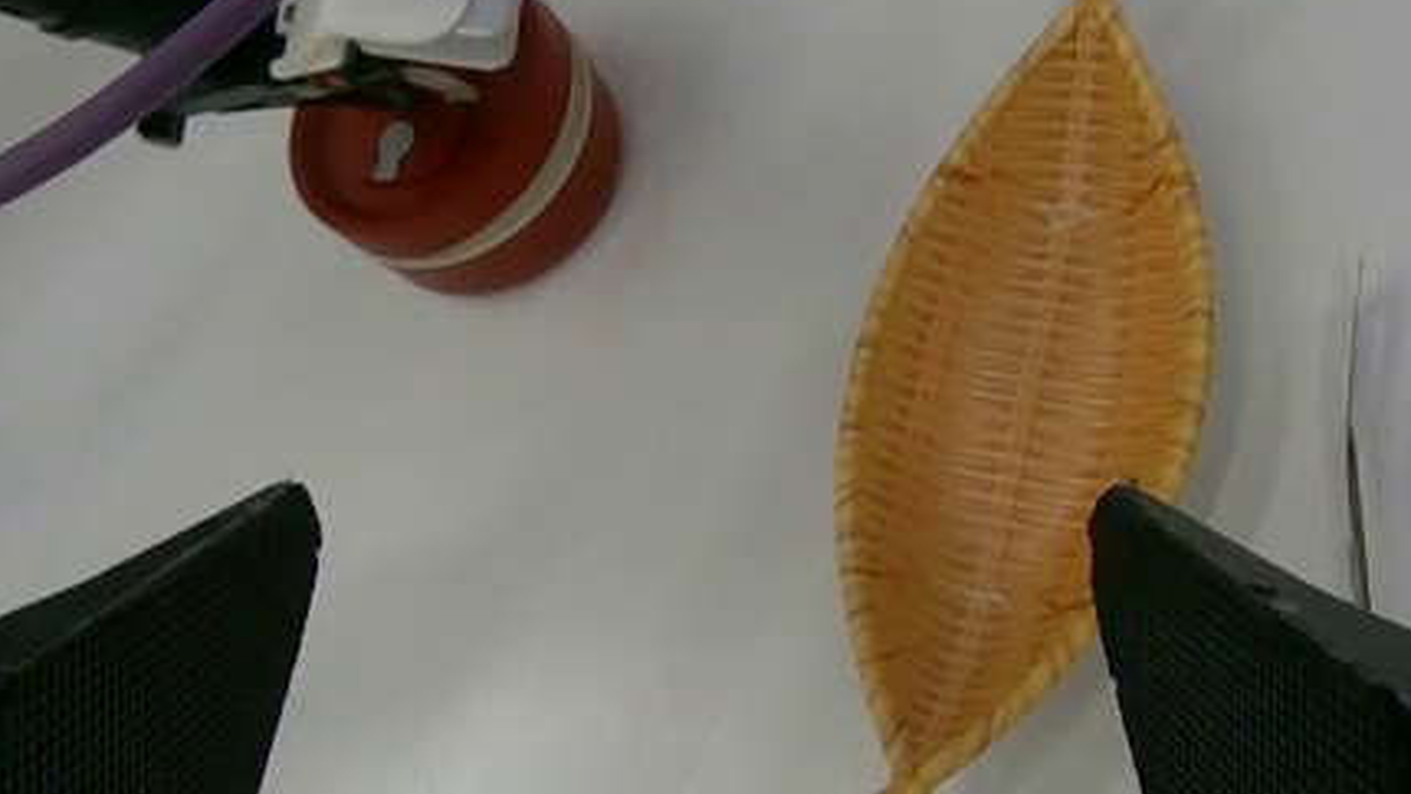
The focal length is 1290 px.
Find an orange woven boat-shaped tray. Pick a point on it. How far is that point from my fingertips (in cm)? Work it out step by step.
Where the fingertips would meet: pixel (696, 507), depth ≈ 14.9 cm
Orange woven boat-shaped tray: pixel (1031, 362), depth ≈ 42.0 cm
Ahead = object depth - fingertip depth = 42.0 - 14.9 = 27.1 cm
Right of the fingertips ≈ 10.3 cm
Down from the fingertips ≈ -1.0 cm
Straight-line distance = √(ahead² + right² + down²) = √(27.1² + 10.3² + (-1.0)²) = 29.0 cm
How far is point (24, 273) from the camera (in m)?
0.60
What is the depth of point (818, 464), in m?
0.44
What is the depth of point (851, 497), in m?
0.40
